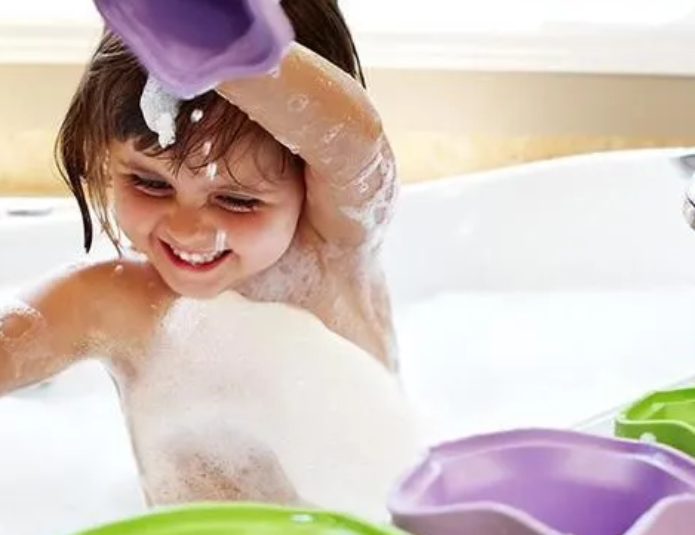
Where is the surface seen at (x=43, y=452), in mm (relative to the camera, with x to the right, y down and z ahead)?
(-357, 218, 1442)

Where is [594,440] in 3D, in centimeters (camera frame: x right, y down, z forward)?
(12, 8, 57)

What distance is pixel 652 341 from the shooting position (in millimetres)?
1825

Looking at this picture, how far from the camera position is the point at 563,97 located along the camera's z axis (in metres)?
2.25

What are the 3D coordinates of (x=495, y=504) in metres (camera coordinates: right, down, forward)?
(0.06, 0.09, 0.48)

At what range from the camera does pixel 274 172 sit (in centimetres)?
94

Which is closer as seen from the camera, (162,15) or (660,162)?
(162,15)

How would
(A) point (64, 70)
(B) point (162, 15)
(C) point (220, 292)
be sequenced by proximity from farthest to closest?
1. (A) point (64, 70)
2. (C) point (220, 292)
3. (B) point (162, 15)

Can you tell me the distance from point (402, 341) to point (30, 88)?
824mm

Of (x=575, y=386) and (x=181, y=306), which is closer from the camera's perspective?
(x=181, y=306)

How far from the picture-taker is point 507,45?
7.21ft

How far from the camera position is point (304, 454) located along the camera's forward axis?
1.10 m

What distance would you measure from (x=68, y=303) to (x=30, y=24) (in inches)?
46.0

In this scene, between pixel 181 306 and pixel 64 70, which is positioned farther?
pixel 64 70

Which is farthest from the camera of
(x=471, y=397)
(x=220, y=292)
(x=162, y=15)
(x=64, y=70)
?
(x=64, y=70)

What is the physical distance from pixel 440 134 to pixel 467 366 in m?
0.57

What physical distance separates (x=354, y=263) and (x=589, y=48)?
126 cm

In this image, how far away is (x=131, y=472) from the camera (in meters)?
1.39

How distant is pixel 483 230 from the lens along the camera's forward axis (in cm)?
187

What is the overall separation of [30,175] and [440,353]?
81 cm

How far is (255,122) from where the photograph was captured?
34.8 inches

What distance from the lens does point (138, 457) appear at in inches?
44.1

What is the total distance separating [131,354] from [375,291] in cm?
24
